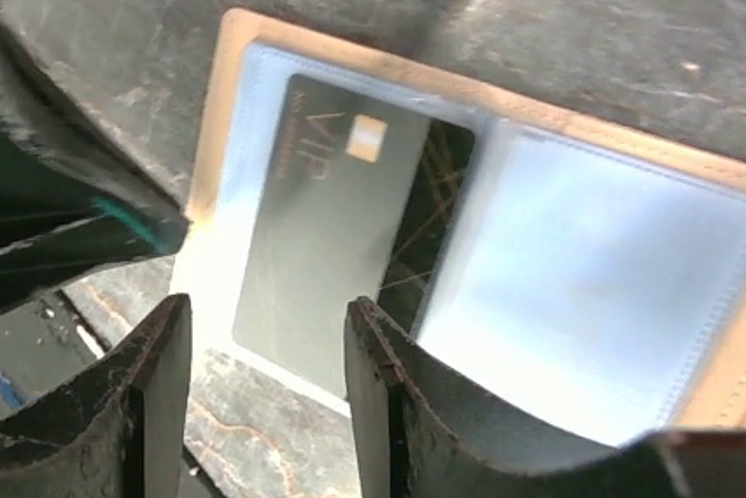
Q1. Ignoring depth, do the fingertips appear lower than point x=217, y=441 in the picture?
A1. No.

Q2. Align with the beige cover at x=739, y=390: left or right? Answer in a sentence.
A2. For the beige cover, it's right.

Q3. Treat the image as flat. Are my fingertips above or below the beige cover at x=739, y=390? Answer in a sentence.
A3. The fingertips appear above the beige cover at x=739, y=390 in the image.

